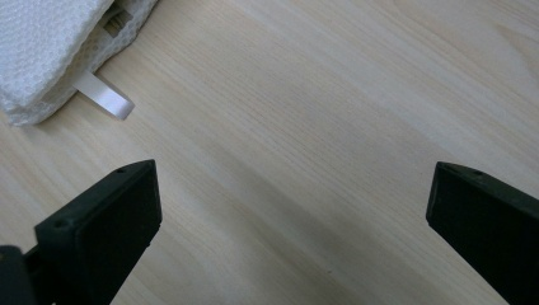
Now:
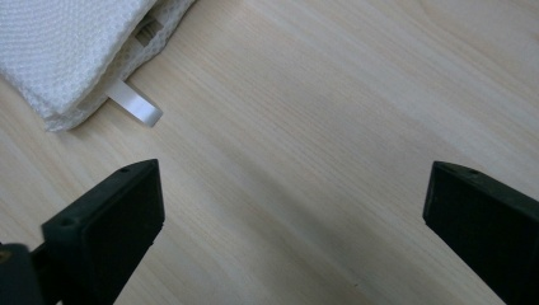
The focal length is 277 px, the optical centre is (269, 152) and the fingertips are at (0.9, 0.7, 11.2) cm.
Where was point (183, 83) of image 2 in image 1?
[155, 74]
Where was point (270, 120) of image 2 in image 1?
[243, 111]
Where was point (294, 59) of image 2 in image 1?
[266, 49]
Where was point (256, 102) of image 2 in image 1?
[229, 93]
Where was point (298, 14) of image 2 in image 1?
[270, 5]
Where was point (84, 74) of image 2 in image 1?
[47, 65]
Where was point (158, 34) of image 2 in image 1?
[127, 25]
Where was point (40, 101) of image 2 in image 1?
[1, 93]
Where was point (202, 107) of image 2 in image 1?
[175, 99]
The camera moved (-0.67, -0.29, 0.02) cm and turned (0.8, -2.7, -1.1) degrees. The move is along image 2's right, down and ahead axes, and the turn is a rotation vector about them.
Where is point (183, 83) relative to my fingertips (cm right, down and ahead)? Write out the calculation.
Match in image 1: (155, 74)
Lens distortion: small, but there's too little parallax to triangulate reliably
Estimated depth ~ 15.4 cm
Right of the camera = (x - centre x) * depth / focal length = (183 - 269) * 15.4 / 277 = -4.8 cm
Down from the camera = (y - centre y) * depth / focal length = (83 - 152) * 15.4 / 277 = -3.8 cm
From the fingertips = (right, down, depth) - fingertips = (-4.8, -3.8, 15.4) - (0.9, 0.7, 11.2) = (-5.7, -4.5, 4.2) cm
Between the fingers? no
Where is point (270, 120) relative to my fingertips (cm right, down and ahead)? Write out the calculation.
Match in image 1: (243, 111)
Lens distortion: small
Corrected for the turn = (243, 111) rotated by (-0.8, 2.7, 1.1) degrees = (257, 115)
Disparity in x = 257 - 270 = -13 px
Pixels from centre = 257 - 269 = -12 px
Depth = (focal length * move right - pixels from centre * move ahead) / disparity = (277 * (-0.67) - (-12) * 0.02) / (-13) = (-185.59 - (-0.24)) / (-13) = -185.35 / (-13) = 14.3 cm
Right of the camera = (x - centre x) * depth / focal length = (270 - 269) * 14.3 / 277 = 0.1 cm
Down from the camera = (y - centre y) * depth / focal length = (120 - 152) * 14.3 / 277 = -1.7 cm
From the fingertips = (right, down, depth) - fingertips = (0.1, -1.7, 14.3) - (0.9, 0.7, 11.2) = (-0.8, -2.4, 3.1) cm
Between the fingers? no
